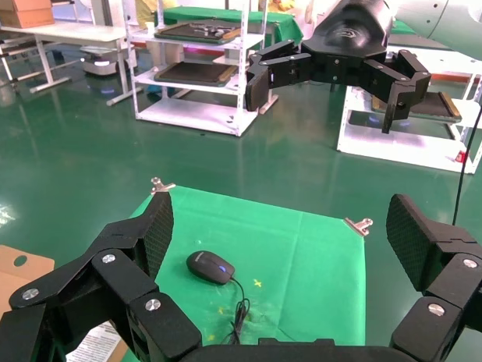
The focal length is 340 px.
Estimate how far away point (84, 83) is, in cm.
339.9
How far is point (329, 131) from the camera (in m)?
2.750
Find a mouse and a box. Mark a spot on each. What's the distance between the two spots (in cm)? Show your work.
Mouse: at (208, 266), depth ≈ 68.0 cm
Box: at (23, 10), depth ≈ 270.6 cm
Gap in the image plane ≈ 239.0 cm
Depth gap = 270.6 − 68.0 = 202.6 cm
Straight-line distance = √(gap in the image plane² + depth gap²) = √(239.0² + 202.6²) = 313.3 cm
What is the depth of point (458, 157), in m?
2.414
